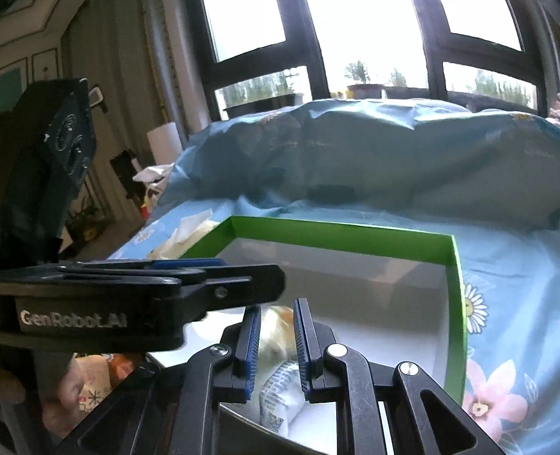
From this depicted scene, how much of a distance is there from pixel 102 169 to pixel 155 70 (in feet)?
3.891

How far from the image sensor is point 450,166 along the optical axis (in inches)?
13.62

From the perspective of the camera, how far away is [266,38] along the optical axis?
3.157 feet

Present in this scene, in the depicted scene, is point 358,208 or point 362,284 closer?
point 362,284

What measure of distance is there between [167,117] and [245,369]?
4.576 ft

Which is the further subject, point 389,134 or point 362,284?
point 389,134

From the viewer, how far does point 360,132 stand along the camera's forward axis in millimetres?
432

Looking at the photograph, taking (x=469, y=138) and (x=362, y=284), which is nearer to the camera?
(x=362, y=284)

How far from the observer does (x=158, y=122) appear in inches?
45.72

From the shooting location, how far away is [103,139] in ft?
4.780

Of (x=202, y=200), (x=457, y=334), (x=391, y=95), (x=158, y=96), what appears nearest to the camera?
(x=457, y=334)

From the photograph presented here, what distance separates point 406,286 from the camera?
229 mm

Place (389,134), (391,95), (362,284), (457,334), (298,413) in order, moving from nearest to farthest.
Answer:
(457,334)
(298,413)
(362,284)
(389,134)
(391,95)

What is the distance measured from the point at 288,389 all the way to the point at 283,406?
13 millimetres

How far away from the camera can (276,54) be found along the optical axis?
98.1 cm

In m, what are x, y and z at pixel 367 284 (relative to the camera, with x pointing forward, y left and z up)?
(0.249, -0.098, -0.062)

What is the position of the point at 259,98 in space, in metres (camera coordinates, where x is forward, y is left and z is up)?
(1.204, 0.114, 0.730)

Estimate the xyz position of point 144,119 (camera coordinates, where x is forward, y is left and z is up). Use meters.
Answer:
(1.189, 0.821, 0.678)

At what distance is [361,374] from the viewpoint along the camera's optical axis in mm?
61

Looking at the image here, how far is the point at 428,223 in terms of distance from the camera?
1.069 ft

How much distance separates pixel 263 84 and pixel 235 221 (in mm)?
1149

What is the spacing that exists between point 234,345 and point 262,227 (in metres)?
0.217

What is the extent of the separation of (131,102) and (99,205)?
1294 millimetres
